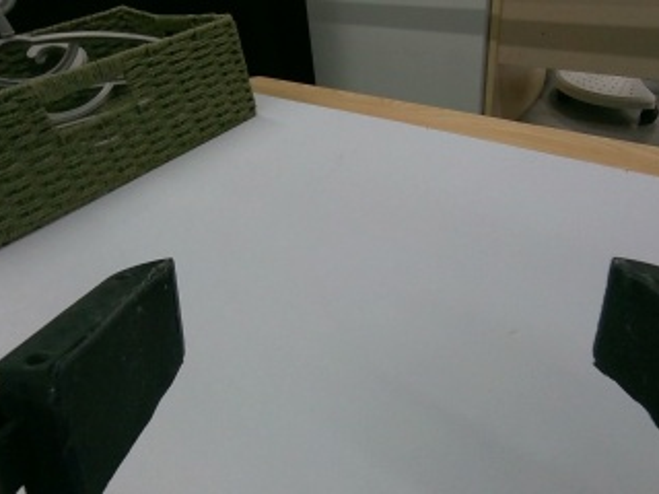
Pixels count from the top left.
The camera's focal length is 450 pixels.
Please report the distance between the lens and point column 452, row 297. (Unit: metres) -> 0.294 metres.
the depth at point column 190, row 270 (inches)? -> 13.9 inches.
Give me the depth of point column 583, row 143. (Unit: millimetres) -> 440 millimetres.
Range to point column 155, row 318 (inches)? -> 3.2 inches.
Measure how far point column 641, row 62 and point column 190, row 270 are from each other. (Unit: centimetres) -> 135.4 centimetres.
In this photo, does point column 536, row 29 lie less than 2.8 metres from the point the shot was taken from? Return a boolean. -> True
